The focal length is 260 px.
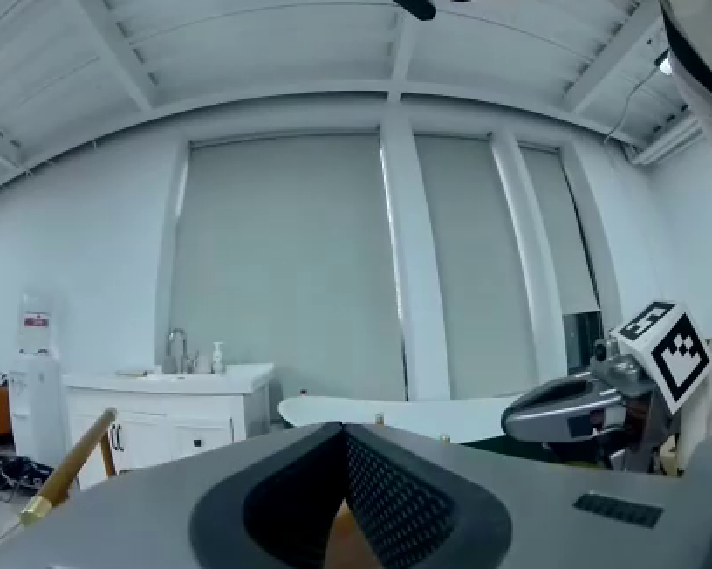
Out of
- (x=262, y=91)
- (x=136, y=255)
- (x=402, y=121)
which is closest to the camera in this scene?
(x=136, y=255)

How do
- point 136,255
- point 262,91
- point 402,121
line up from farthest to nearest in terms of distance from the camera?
point 402,121 → point 262,91 → point 136,255

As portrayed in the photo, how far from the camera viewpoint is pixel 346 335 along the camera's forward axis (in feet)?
5.620

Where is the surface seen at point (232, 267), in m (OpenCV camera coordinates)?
(-0.869, -0.122, 1.755)

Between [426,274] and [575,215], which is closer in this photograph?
[426,274]

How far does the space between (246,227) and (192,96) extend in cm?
118.5

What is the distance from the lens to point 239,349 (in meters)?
1.637

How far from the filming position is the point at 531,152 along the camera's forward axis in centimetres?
221.8

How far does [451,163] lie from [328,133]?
106.0 cm

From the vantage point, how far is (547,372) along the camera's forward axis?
163.7 cm

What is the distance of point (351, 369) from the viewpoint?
5.471ft

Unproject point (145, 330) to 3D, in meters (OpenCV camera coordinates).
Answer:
(-1.381, 0.294, 1.435)

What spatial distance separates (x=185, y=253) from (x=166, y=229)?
0.747 ft

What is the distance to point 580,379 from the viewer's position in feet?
0.664

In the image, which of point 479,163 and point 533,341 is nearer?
point 533,341

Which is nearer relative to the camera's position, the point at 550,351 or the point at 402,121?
the point at 550,351

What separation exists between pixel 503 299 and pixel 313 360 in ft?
4.815

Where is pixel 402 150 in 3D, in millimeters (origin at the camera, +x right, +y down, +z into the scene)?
(354, -1023, 1886)

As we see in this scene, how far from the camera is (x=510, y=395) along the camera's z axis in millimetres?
1698

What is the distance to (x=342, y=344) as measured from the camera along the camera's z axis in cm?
169.9

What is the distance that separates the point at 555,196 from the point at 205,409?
123.54 inches

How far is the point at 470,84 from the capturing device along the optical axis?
1.816 m

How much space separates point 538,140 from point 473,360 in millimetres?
2245
